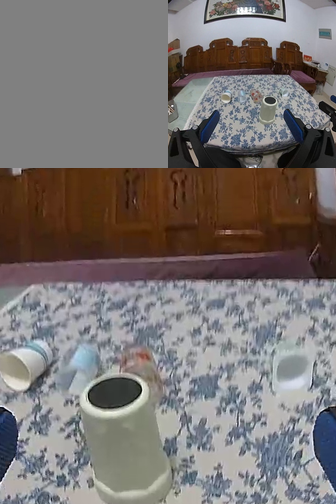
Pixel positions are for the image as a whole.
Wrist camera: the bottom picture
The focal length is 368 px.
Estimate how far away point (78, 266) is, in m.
1.61
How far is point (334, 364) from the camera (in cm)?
56.6
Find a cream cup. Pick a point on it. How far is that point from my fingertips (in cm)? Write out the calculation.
Where the fingertips would meet: at (168, 411), depth ≈ 12.9 cm
Cream cup: at (126, 440), depth ≈ 32.6 cm
Ahead = object depth − fingertip depth = 32.6 − 12.9 = 19.7 cm
Right of the fingertips ≈ -3.7 cm
Down from the fingertips ≈ 8.5 cm
Distance = √(ahead² + right² + down²) = √(19.7² + (-3.7)² + 8.5²) = 21.8 cm
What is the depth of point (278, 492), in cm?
35.8
